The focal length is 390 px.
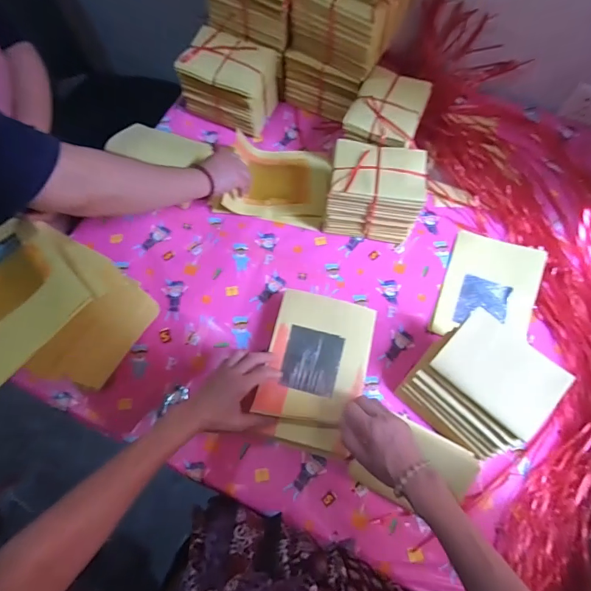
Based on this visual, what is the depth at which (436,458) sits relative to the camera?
0.578 m

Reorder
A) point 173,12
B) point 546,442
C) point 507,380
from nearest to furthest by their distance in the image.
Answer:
1. point 507,380
2. point 546,442
3. point 173,12

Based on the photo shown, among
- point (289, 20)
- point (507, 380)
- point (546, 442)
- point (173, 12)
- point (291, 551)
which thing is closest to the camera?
point (291, 551)

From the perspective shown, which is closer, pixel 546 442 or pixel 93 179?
pixel 93 179

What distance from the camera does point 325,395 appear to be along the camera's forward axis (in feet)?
1.958

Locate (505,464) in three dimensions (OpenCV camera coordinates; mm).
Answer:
(328, 263, 605)

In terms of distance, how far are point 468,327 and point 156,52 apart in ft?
4.304

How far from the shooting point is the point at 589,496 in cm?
57.2

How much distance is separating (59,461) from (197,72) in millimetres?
1250

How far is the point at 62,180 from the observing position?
1.478ft

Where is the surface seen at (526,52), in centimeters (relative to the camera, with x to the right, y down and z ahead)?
(55.7, -58.7, 93.0)

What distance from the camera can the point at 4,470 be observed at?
4.015ft

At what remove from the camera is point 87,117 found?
4.474ft

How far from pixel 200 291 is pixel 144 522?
1104 mm

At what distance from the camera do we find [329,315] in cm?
63.6

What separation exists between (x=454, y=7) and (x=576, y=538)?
0.980 metres

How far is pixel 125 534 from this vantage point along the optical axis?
4.402 ft

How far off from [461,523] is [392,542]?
0.189 m

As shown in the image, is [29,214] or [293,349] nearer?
[29,214]

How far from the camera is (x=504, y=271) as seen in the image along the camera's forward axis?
0.733 m

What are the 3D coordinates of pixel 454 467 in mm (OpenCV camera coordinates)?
(231, 251, 565)

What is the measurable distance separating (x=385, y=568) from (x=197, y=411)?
355mm

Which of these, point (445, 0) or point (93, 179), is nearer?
point (93, 179)
